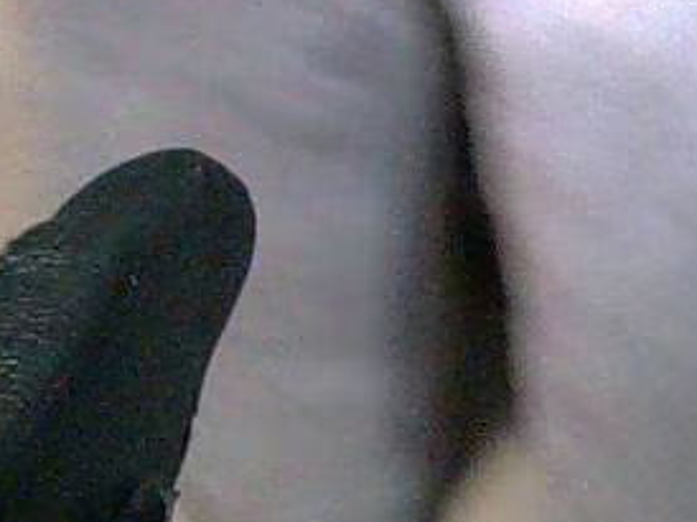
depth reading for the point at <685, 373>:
0.359 m
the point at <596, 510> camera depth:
0.422 m
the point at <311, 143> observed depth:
0.396 m
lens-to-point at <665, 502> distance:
0.394 m
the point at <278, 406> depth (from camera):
0.486 m
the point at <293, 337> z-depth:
0.457 m
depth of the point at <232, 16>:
0.380 m
